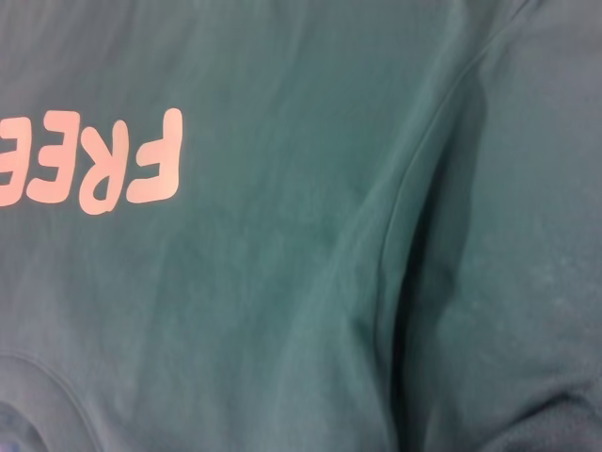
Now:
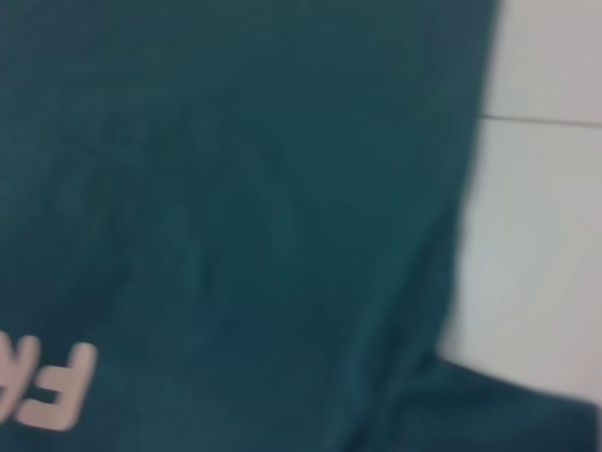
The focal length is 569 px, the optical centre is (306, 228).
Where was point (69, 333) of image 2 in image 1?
[151, 106]
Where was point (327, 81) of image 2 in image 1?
out of view
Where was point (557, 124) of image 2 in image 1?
out of view
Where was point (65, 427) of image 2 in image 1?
[170, 194]
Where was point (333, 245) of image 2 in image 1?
out of view
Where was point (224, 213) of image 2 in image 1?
out of view
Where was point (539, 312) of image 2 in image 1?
out of view
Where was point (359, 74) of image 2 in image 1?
out of view
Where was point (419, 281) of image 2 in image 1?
out of view
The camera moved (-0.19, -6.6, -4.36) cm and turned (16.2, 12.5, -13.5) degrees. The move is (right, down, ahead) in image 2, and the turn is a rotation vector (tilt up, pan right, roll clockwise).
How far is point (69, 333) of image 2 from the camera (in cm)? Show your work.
In image 1: (151, 106)
Lens distortion: small
Without the rotation = (151, 106) rotated by (-16.2, -12.5, 13.5) degrees = (31, 215)
Parallax in y = 215 - 333 = -118 px
Pixels from centre = 215 - 228 = -13 px
Depth = (focal length · move down - pixels from centre · move ahead) / parallax = (569 · (-6.6) - (-13) · (-4.36)) / (-118) = (-3755.4 - 56.68) / (-118) = -3812.08 / (-118) = 32.3 cm
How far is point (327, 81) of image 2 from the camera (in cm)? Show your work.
In image 1: out of view, so can't triangulate
Estimated depth ≈ 40.6 cm
